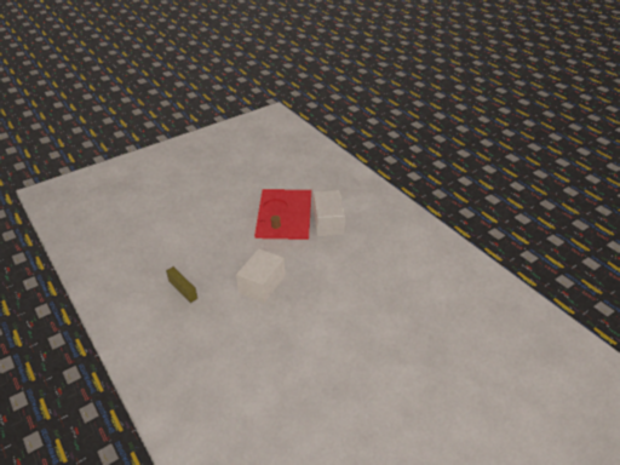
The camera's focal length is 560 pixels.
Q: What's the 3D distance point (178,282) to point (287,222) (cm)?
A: 21.8
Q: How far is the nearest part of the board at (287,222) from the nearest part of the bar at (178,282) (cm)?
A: 14.4
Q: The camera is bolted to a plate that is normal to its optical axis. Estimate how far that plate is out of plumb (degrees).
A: 42
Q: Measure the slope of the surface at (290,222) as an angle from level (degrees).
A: 0
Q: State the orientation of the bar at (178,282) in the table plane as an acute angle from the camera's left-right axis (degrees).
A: 48
